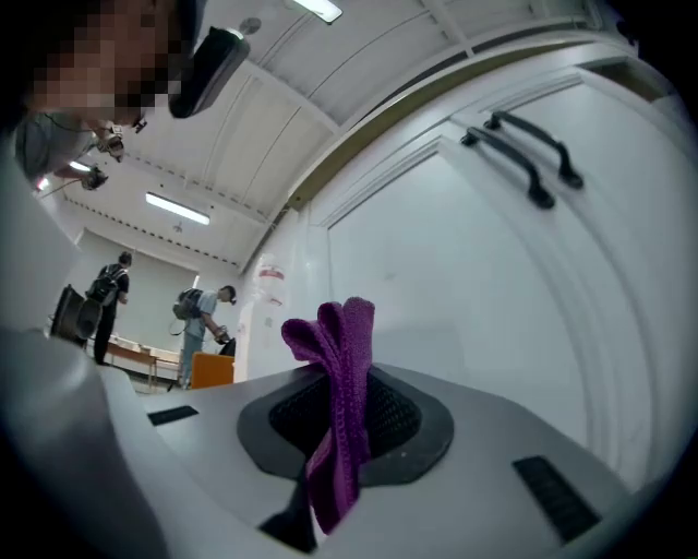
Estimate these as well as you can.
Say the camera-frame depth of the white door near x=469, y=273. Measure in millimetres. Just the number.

104

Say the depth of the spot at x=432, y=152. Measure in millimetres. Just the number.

157

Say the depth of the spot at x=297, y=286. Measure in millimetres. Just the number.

259

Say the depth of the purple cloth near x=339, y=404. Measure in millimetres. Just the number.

78

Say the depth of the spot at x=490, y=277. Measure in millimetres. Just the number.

93

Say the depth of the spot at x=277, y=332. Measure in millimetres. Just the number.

980

